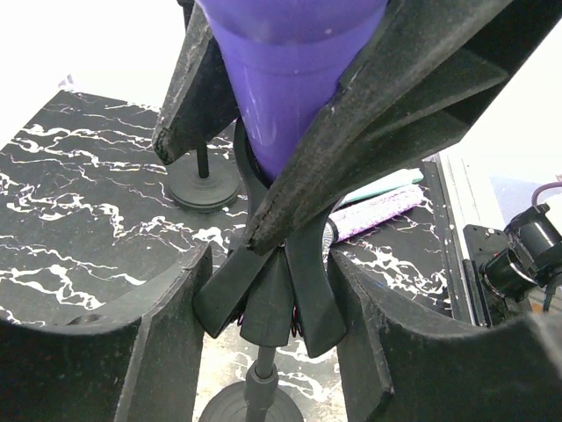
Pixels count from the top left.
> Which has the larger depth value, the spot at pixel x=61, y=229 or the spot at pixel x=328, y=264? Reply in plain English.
Of the pair the spot at pixel x=61, y=229 and the spot at pixel x=328, y=264, the one farther out is the spot at pixel x=61, y=229.
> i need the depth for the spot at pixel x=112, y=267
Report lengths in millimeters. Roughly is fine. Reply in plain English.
In this image, the depth of the spot at pixel x=112, y=267 is roughly 439 mm.
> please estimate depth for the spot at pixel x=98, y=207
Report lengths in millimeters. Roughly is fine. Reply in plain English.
The camera is separated from the spot at pixel x=98, y=207 by 492 mm.
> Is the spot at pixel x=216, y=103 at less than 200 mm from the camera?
Yes
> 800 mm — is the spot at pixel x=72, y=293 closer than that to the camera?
Yes
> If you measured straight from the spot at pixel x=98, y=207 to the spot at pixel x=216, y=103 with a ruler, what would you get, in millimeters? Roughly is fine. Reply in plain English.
Measured in 3D, the distance from the spot at pixel x=98, y=207 to the spot at pixel x=216, y=103 is 455 mm.
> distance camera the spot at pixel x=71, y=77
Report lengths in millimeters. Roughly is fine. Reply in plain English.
As far as I can tell, the spot at pixel x=71, y=77 is 669 mm from the camera.
